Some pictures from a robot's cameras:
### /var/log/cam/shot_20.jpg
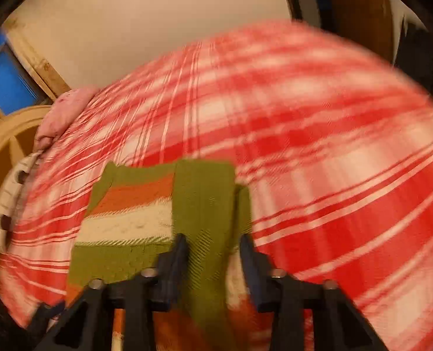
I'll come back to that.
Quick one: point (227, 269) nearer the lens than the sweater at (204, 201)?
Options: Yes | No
Yes
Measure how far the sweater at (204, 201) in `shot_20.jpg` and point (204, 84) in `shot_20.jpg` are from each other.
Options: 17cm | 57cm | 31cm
31cm
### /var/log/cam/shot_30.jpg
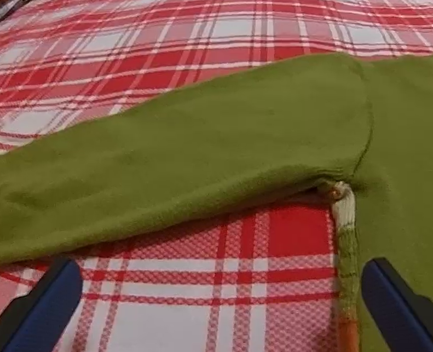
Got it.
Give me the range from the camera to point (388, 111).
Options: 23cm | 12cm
23cm
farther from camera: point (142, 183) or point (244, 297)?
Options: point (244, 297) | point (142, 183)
point (142, 183)
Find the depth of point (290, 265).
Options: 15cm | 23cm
15cm
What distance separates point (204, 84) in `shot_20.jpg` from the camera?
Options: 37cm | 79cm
37cm
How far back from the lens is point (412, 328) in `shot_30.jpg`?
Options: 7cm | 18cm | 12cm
7cm
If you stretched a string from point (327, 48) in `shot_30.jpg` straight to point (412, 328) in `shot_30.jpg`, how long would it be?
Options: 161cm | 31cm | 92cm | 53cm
31cm
